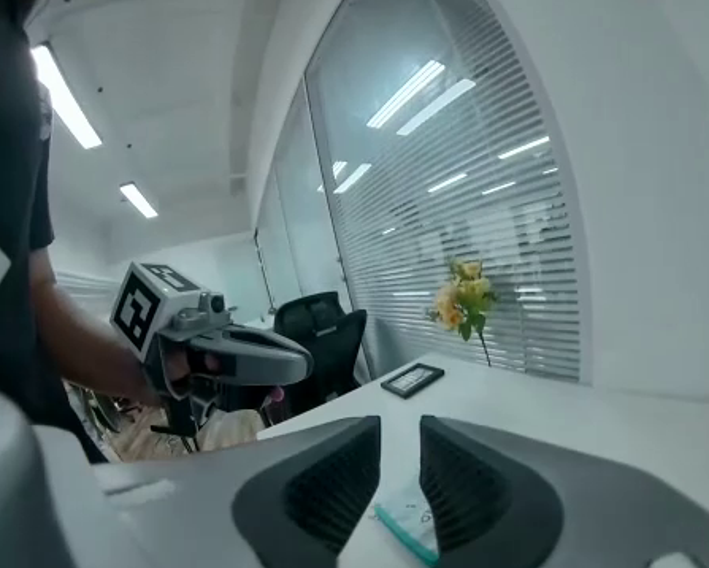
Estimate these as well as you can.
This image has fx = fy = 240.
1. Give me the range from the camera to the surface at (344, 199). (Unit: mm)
Approx. 1237 millimeters
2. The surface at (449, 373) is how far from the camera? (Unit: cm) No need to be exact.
Approx. 66 centimeters
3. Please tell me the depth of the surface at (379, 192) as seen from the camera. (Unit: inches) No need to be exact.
Approx. 38 inches
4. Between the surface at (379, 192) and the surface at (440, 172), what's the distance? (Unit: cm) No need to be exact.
Approx. 33 centimeters
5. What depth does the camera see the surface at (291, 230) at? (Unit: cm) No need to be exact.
Approx. 236 centimeters
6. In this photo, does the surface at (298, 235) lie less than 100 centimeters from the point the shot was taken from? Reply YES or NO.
NO
